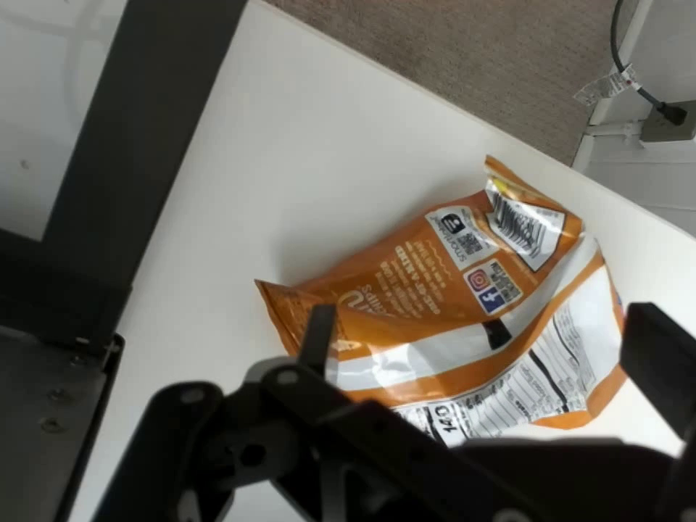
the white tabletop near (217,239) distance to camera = 0.217 meters
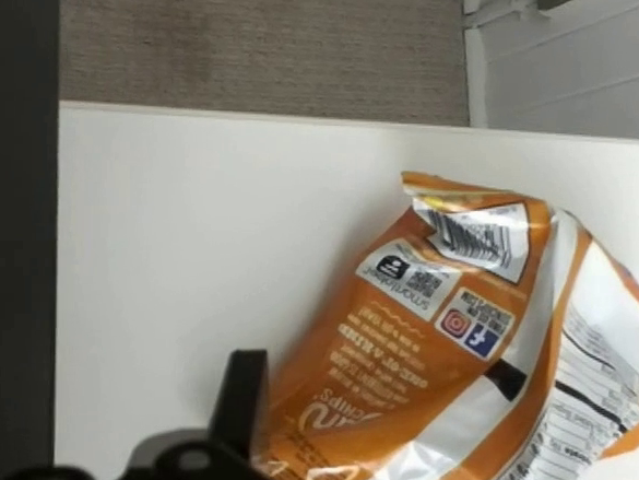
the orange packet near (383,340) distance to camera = 0.250 meters
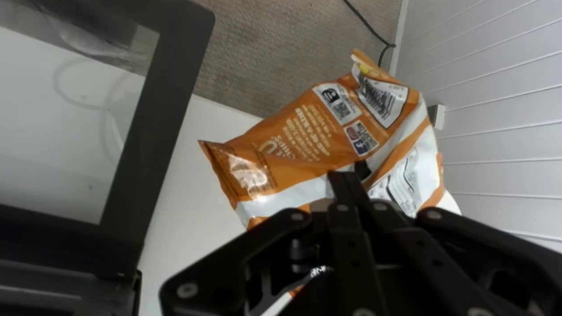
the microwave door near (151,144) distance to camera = 0.202 meters
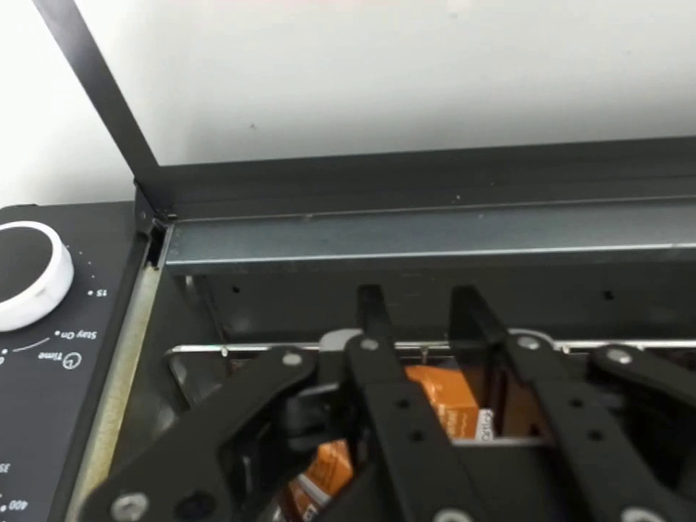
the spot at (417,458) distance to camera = 0.083 meters
